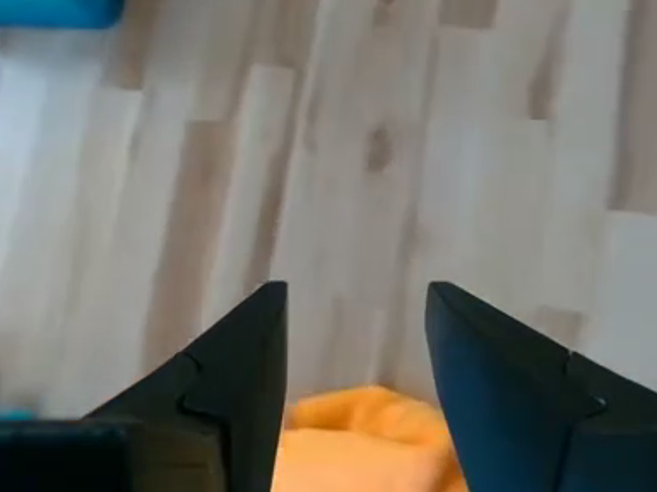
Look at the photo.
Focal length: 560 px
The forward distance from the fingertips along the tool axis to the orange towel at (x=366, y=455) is 14.9 cm.
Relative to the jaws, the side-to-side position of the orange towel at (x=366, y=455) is 1.8 cm to the right.
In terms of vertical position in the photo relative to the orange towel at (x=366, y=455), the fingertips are further up.
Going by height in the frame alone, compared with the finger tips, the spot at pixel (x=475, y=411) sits lower.
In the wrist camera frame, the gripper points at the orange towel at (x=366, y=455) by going down.
